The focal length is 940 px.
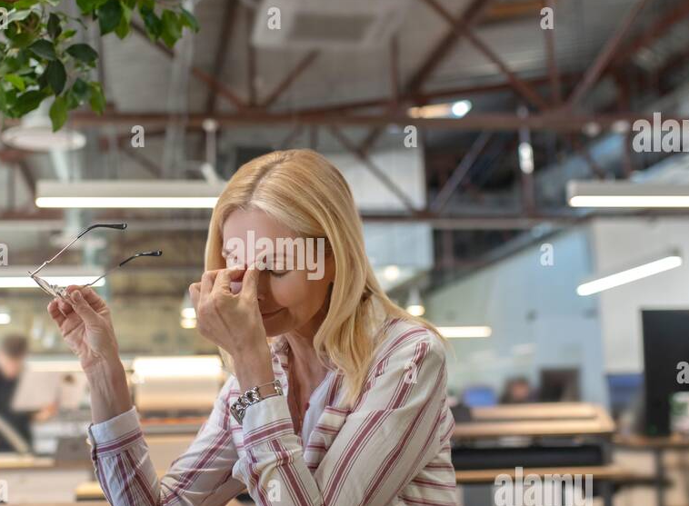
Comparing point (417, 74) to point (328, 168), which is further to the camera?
point (417, 74)

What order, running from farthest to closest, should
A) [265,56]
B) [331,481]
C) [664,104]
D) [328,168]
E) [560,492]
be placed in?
[664,104]
[265,56]
[560,492]
[328,168]
[331,481]

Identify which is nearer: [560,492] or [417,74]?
[560,492]

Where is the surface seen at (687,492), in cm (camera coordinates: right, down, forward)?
(255, 179, 711)

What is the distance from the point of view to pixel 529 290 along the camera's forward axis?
41.4ft

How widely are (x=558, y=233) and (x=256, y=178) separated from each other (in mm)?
11401

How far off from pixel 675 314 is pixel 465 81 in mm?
6514

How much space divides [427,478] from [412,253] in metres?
11.6

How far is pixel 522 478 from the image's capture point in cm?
435

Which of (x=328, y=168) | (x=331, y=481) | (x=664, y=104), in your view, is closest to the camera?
(x=331, y=481)

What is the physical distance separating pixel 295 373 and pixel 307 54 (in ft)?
24.5

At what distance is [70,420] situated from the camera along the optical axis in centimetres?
634

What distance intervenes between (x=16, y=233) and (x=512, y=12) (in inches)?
314

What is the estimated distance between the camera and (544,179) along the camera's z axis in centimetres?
1312

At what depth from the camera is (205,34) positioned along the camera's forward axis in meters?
8.75

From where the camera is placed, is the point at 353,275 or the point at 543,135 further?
the point at 543,135

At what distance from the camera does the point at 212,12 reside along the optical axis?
8.24 meters

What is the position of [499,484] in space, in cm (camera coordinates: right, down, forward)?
(75, 113, 457)

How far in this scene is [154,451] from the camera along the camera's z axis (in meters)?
3.75

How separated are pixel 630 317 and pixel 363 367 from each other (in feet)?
35.0

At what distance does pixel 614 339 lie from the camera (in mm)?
11395

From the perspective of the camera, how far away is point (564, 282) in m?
12.2

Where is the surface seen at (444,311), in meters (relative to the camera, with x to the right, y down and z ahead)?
(1.49, 0.88, 14.29)
